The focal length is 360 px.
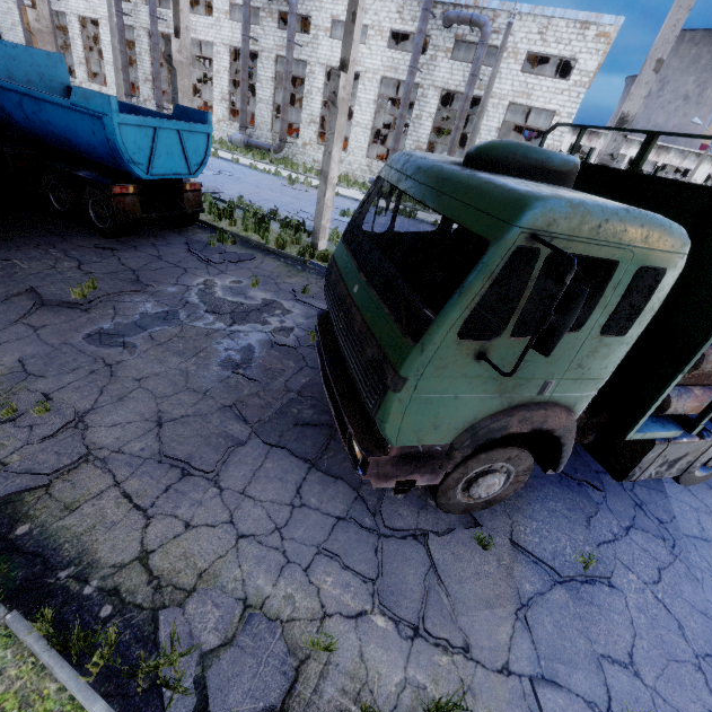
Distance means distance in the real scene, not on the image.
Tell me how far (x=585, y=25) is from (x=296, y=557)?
96.2ft

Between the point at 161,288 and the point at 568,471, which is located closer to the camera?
the point at 568,471

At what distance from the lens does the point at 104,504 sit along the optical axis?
379 cm

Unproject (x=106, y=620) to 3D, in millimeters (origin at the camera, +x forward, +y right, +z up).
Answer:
(3016, -2080, -2200)

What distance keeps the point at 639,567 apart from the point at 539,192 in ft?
15.7

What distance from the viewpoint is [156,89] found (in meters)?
31.9

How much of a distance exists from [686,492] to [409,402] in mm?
5916

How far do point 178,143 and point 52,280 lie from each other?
466 cm

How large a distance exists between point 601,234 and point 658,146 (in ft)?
223

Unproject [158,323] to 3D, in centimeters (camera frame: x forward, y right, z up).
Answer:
(676, -370, 61)

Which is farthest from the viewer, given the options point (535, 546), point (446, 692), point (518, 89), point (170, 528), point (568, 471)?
point (518, 89)

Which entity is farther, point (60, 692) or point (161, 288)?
point (161, 288)

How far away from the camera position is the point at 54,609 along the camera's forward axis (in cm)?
300

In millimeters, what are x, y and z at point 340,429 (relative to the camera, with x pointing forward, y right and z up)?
(3953, -175, -802)

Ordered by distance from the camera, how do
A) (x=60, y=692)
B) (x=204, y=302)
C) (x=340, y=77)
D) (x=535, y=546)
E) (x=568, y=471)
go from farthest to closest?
1. (x=340, y=77)
2. (x=204, y=302)
3. (x=568, y=471)
4. (x=535, y=546)
5. (x=60, y=692)

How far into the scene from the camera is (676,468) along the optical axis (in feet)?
15.9

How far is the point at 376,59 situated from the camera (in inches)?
981

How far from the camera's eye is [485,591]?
3.83m

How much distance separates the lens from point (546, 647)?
351cm

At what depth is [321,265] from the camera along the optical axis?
10.8m

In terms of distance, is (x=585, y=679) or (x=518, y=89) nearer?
(x=585, y=679)

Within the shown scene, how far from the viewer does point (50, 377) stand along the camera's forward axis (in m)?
5.11

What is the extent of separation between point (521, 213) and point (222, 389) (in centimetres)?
476
